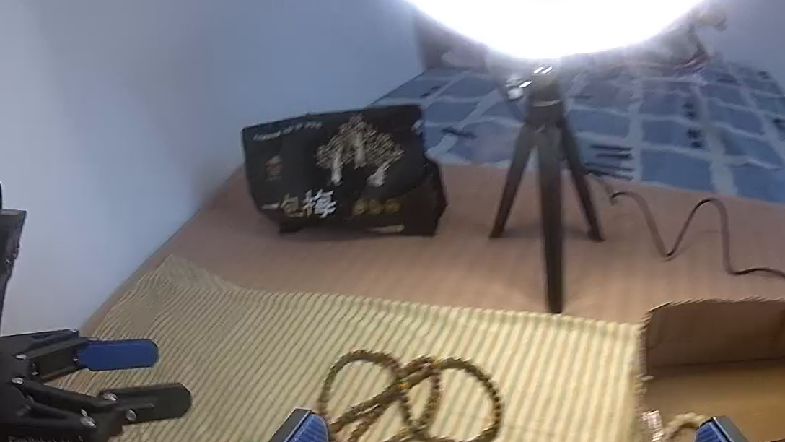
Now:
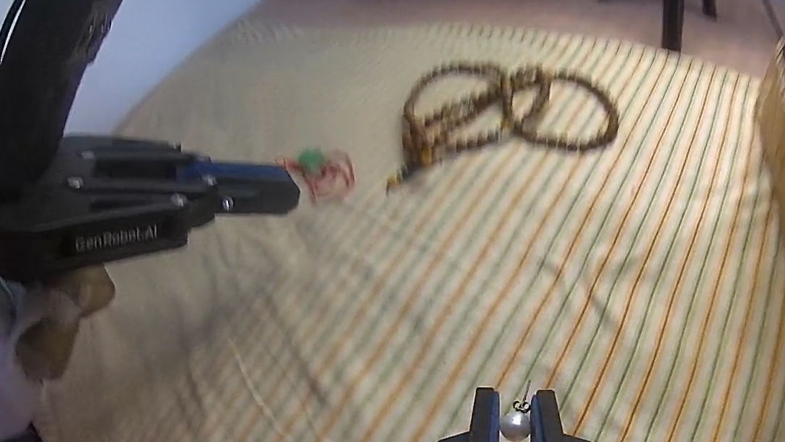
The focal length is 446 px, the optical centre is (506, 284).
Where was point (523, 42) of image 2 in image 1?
[417, 320]
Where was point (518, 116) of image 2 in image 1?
[415, 415]
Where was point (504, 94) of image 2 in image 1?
[402, 392]
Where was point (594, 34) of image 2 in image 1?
[481, 301]
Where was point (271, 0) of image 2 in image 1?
[194, 227]
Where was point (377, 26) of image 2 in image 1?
[289, 288]
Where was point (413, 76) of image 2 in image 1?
[323, 364]
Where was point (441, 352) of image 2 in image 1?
out of view
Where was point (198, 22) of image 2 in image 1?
[130, 248]
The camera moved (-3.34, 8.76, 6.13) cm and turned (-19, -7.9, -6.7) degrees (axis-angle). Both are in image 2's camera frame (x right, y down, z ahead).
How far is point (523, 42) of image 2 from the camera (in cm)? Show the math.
In image 1: (417, 320)
Lens distortion: too large to triangulate
Depth by eye ≈ 31.6 cm
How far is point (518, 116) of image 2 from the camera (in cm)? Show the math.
In image 1: (415, 415)
Lens distortion: too large to triangulate
Depth by eye ≈ 26.6 cm
